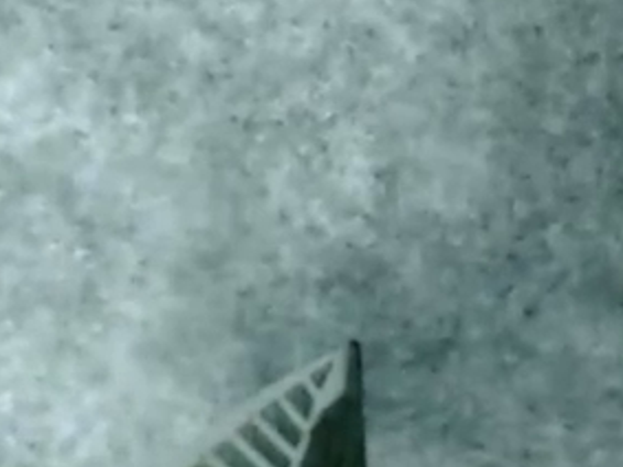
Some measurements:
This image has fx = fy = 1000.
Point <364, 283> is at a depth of 13 cm.
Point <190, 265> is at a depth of 13 cm.
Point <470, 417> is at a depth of 13 cm.
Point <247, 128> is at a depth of 13 cm.
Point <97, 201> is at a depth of 13 cm.
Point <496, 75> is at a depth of 12 cm.
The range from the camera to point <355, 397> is 11 cm.
